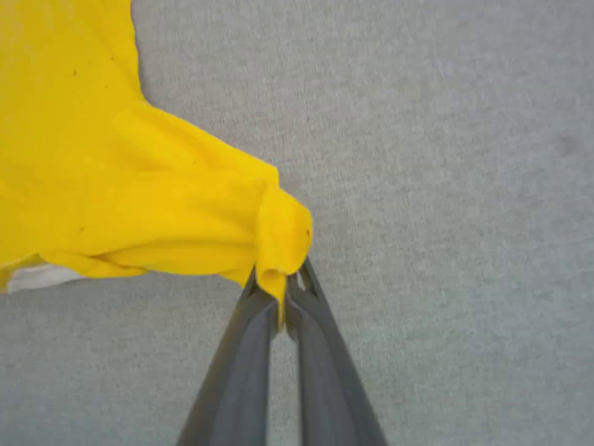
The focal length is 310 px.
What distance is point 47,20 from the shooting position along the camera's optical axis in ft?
0.591

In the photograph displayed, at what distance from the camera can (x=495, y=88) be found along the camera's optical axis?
0.165m

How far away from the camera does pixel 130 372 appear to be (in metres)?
0.170

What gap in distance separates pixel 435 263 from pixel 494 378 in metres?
0.062

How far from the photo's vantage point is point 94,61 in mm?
178

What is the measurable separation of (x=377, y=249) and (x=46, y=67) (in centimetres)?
23.4

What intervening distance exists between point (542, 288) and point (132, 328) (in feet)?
0.718

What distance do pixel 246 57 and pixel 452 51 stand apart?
0.116 meters

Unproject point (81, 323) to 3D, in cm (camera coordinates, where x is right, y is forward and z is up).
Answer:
(-13.1, 17.5, -6.1)

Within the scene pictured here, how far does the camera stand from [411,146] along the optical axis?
170mm

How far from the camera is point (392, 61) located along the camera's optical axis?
0.175 m

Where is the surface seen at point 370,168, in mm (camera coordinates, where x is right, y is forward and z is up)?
(40, 172, 30)

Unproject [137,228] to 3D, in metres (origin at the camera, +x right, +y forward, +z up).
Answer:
(-0.083, 0.152, -0.003)

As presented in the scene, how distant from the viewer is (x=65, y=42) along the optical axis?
179mm

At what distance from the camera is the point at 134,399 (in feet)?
0.554

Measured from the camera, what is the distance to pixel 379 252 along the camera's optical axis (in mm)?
162

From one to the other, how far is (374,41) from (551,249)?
0.143 m
